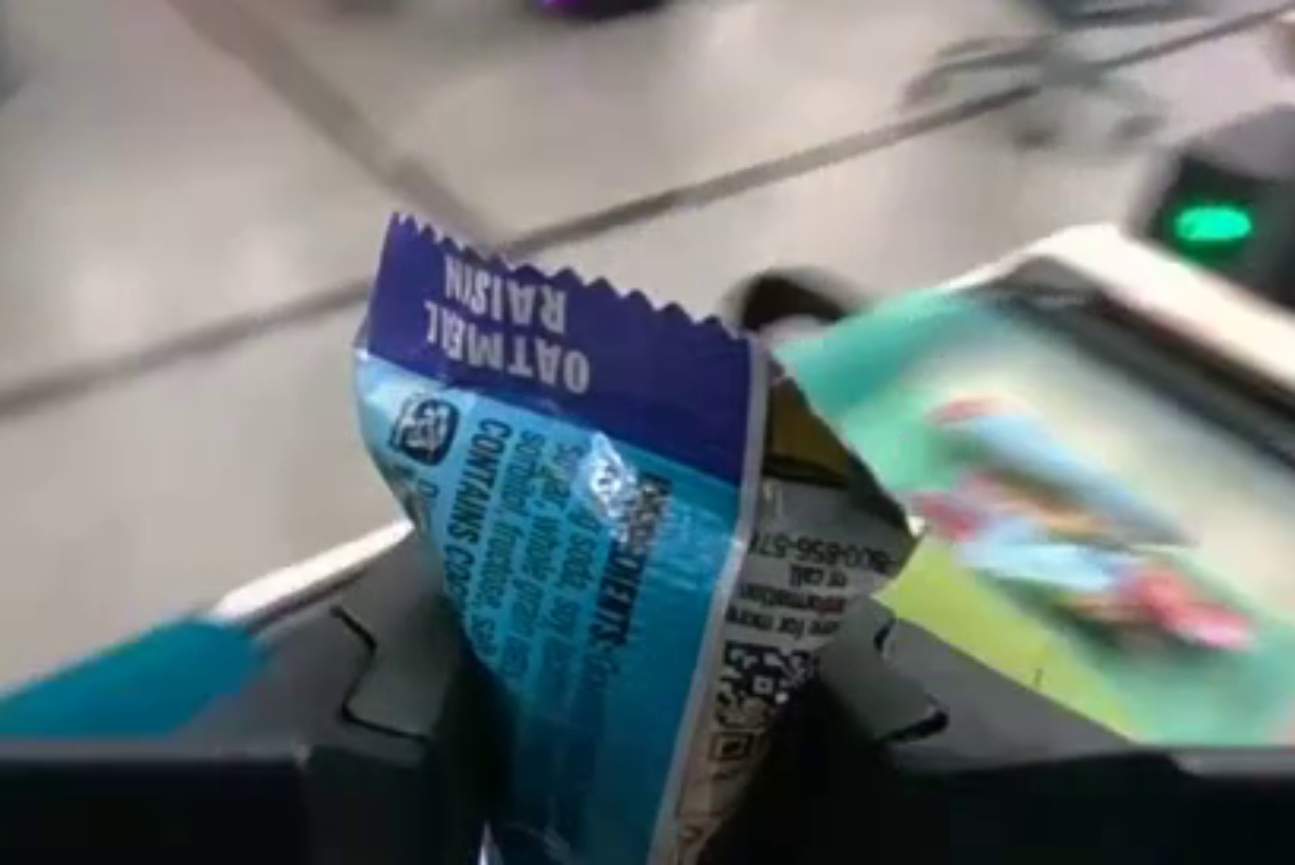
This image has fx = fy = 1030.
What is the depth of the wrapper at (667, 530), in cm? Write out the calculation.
Physical span ≈ 3.0 cm
Edge pixels: (449, 595), (869, 472)
Span in pixels = √((869 − 449)² + (595 − 472)²) = 438 px
Depth = focal length × physical span ÷ span in pixels = 1030 × 3.0 ÷ 438 = 7.1 cm
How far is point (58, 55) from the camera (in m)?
3.29
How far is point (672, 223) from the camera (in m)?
2.90
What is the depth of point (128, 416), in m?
1.94
